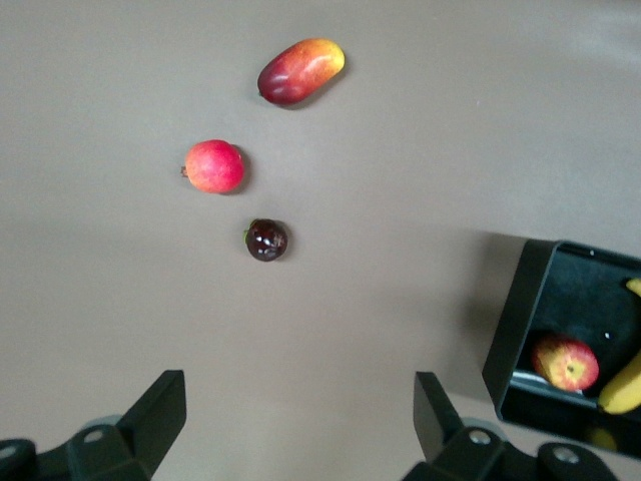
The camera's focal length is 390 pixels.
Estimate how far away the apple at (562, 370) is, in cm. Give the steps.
Physical size ~ 6.8 cm
Endpoints: (557, 387), (573, 339)
Size in the image = sqrt((573 - 557)**2 + (387 - 339)**2) = 51 px
Distance from the camera = focal length * physical size / size in the image = 390 * 6.8 / 51 = 52.0 cm
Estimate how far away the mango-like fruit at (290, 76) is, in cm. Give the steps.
Physical size ~ 11.9 cm
Endpoints: (263, 98), (336, 43)
Size in the image = sqrt((336 - 263)**2 + (98 - 43)**2) = 91 px
Distance from the camera = focal length * physical size / size in the image = 390 * 11.9 / 91 = 51.0 cm
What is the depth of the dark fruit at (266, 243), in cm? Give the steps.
Physical size ~ 5.8 cm
Endpoints: (266, 219), (266, 261)
Size in the image = 261 - 219 = 42 px
Distance from the camera = focal length * physical size / size in the image = 390 * 5.8 / 42 = 53.9 cm
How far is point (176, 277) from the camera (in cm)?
61.7
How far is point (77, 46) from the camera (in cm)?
58.3
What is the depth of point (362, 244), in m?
0.578
